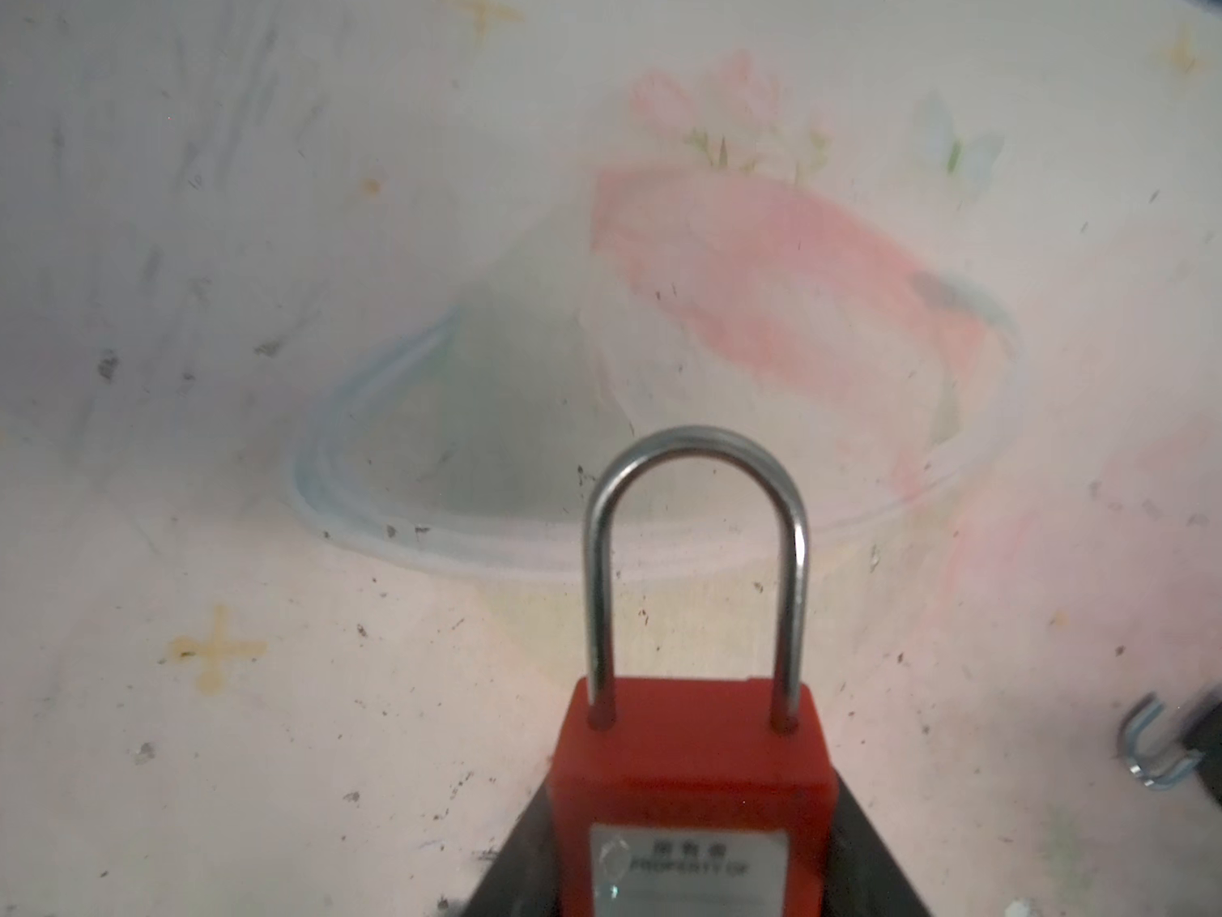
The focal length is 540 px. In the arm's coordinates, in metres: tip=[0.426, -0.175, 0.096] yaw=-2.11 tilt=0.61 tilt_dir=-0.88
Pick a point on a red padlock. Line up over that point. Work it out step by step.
Red padlock: pixel (692, 786)
Where the gripper would land: (680, 793)
Error right in the picture ≈ -0.003 m
Error up in the picture ≈ 0.010 m
Picture right, in the arm's axes = (cos(yaw), sin(yaw)) = (cos(-2.11), sin(-2.11)) = (-0.513, -0.858)
Picture up, in the arm's axes = (-sin(yaw), cos(yaw)) = (0.858, -0.513)
Move = error right × picture right + error up × picture up = -0.003 × (-0.513, -0.858) + 0.010 × (0.858, -0.513) = (0.010, -0.003) m
New position = tip + move = (0.426, -0.175) + (0.010, -0.003) = (0.436, -0.178) m
Distance to move = √(0.010² + (-0.003)²) = 0.010 m
Already lined up (within 0.02 m)? 0.010 < 0.02, so yes
